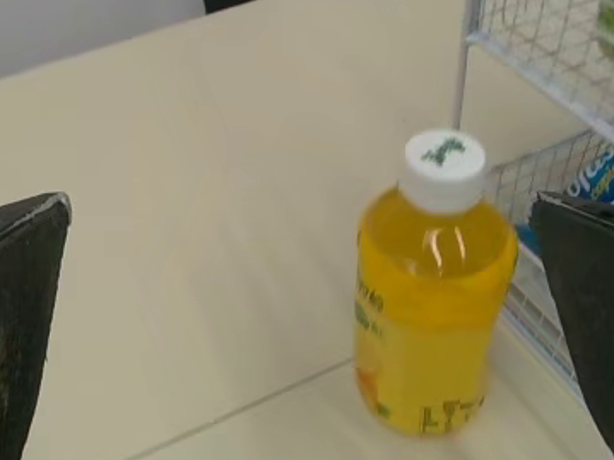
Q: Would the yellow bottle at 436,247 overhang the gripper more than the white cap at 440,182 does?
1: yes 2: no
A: 1
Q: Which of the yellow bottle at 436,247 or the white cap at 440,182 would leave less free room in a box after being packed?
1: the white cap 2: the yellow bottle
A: 2
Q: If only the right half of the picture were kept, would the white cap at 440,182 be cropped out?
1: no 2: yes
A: 1
